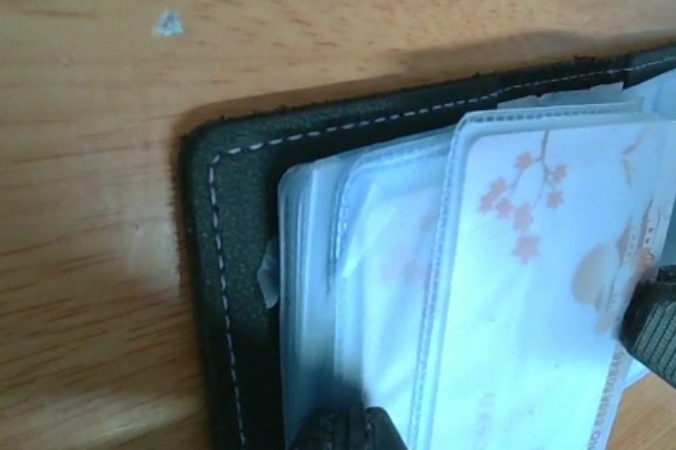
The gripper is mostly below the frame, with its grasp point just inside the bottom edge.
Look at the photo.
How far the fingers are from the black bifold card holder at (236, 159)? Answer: Around 5.0 centimetres
